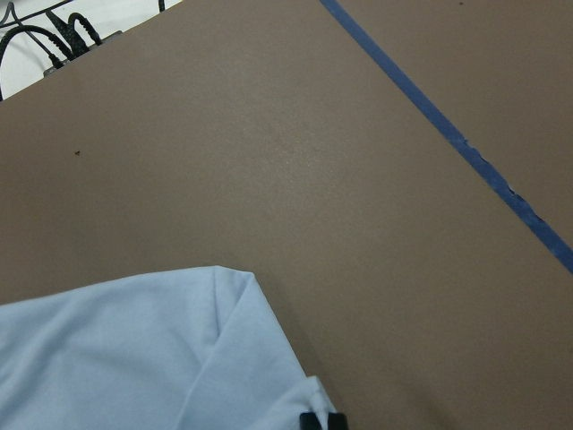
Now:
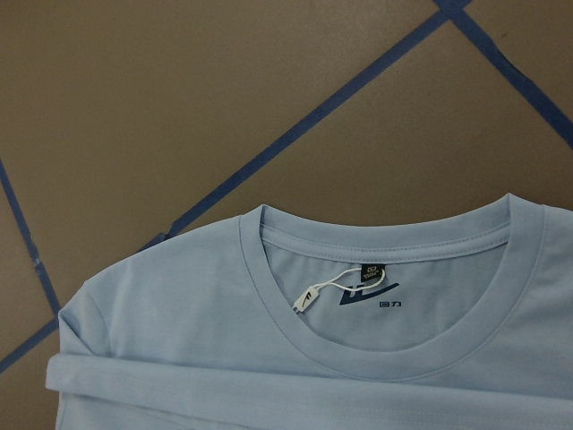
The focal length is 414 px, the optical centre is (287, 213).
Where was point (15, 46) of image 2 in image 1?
out of view
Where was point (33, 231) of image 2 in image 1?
out of view
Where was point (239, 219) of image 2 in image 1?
out of view
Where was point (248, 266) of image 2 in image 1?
out of view
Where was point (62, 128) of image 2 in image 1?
out of view
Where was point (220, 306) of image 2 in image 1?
out of view
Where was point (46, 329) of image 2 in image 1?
out of view
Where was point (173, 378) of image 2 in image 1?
out of view
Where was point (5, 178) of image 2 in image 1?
out of view
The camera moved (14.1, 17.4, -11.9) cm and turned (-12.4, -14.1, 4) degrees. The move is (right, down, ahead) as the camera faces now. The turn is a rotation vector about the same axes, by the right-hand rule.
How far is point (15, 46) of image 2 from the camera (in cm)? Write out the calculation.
In image 1: out of view, so can't triangulate
Estimated depth ~ 43.0 cm
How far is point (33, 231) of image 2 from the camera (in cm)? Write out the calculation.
In image 1: out of view, so can't triangulate
Estimated depth ~ 38.4 cm
